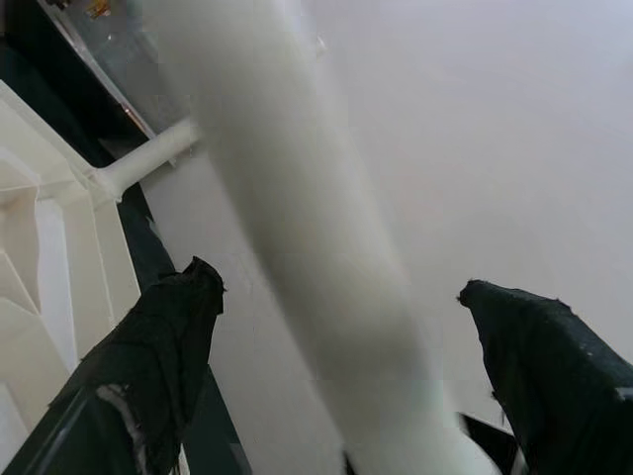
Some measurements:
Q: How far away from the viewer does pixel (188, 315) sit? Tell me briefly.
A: About 7.8cm from the camera.
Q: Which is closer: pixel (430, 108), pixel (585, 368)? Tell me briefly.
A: Pixel (585, 368), it seems.
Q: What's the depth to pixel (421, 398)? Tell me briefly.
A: Looks like 9.4cm.
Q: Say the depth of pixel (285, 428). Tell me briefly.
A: Looks like 53.8cm.
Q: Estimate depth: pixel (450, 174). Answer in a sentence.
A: It's roughly 58.3cm from the lens.
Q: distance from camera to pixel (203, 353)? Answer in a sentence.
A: It's 8.6cm away.
